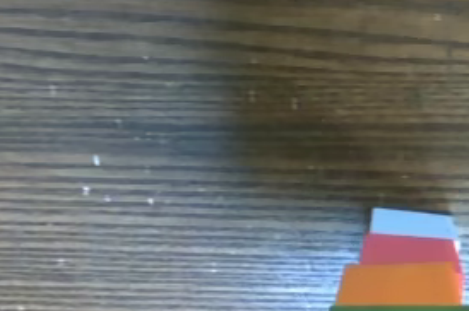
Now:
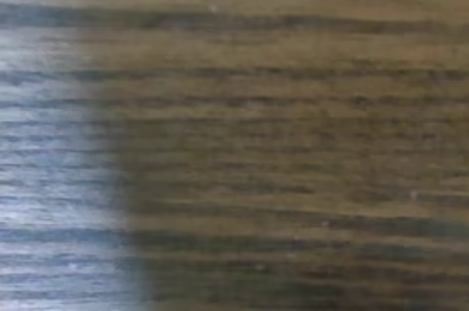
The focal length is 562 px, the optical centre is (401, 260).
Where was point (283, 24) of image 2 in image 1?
out of view
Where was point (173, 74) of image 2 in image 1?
out of view
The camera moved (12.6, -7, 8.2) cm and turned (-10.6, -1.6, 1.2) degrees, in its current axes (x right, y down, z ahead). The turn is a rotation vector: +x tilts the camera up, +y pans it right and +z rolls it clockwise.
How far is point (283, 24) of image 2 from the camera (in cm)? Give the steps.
In image 1: out of view, so can't triangulate
Depth by eye ≈ 6.6 cm
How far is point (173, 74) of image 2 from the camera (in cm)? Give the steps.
In image 1: out of view, so can't triangulate
Depth by eye ≈ 6.8 cm
